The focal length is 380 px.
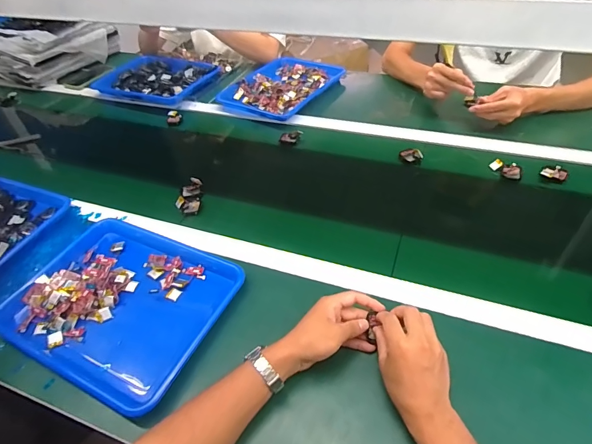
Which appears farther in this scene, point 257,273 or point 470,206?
point 470,206

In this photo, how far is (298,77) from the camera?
3.553 feet

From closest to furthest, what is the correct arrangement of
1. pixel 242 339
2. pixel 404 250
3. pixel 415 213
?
pixel 242 339 → pixel 404 250 → pixel 415 213

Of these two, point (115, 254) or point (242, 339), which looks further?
point (115, 254)

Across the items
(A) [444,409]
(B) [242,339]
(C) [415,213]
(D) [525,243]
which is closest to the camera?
(A) [444,409]

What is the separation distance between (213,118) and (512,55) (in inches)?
34.92

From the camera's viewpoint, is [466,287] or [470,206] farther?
[470,206]

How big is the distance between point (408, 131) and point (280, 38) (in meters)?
0.524

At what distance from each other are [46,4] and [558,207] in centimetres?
122.5

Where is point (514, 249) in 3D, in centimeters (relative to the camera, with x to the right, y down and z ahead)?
(69.5, 8.8, 117.4)

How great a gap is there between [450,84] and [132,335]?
31.39 inches

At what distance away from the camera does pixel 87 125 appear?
134.1 cm

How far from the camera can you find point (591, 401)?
0.434 metres

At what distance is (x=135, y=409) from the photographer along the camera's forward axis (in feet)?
1.528

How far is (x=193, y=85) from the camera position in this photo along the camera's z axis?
1.050 m

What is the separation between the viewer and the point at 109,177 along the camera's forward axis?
4.831ft

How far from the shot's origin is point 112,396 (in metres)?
0.502

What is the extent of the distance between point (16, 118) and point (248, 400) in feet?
4.873

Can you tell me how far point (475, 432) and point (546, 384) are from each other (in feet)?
0.370

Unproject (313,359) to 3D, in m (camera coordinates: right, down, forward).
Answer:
(0.022, 0.170, 0.463)

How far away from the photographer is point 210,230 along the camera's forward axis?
2.401 feet

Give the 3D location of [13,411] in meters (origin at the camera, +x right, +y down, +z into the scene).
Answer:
(-0.497, 0.334, 0.682)

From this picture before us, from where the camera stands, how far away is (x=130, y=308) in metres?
0.595
